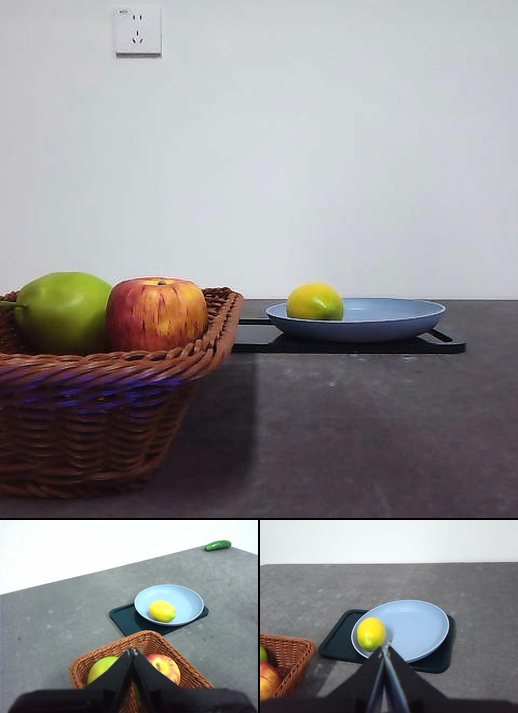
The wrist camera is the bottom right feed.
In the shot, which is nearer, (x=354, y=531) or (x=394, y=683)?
(x=394, y=683)

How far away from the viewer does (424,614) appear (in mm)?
522

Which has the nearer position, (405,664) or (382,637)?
(405,664)

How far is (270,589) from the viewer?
0.77 meters

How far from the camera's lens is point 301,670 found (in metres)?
0.39

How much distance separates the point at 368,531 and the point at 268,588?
15.16 inches

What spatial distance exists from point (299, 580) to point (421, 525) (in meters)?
0.44

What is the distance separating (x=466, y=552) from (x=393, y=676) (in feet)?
2.33

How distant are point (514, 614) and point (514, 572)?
200 millimetres

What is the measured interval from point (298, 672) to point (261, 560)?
0.77 meters

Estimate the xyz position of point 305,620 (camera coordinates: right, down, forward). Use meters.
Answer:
(-0.210, 0.011, 0.600)

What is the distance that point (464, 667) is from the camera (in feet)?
1.37

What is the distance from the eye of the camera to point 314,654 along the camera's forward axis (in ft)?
1.62

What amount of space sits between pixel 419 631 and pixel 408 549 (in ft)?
1.25

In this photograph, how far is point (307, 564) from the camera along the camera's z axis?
3.002 ft

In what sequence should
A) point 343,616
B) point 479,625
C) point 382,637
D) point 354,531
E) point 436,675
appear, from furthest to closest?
point 354,531, point 343,616, point 479,625, point 382,637, point 436,675

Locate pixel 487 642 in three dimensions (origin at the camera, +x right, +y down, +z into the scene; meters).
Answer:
(0.186, 0.050, 0.459)

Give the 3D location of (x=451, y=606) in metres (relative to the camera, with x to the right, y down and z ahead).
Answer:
(0.148, -0.023, 0.566)

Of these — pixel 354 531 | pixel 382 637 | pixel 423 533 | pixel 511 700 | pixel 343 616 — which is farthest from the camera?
pixel 354 531

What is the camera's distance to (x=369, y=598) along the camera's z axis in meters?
0.64

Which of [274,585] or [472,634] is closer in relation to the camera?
[472,634]

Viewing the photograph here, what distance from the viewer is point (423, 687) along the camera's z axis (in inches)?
3.43

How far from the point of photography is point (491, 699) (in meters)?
0.37
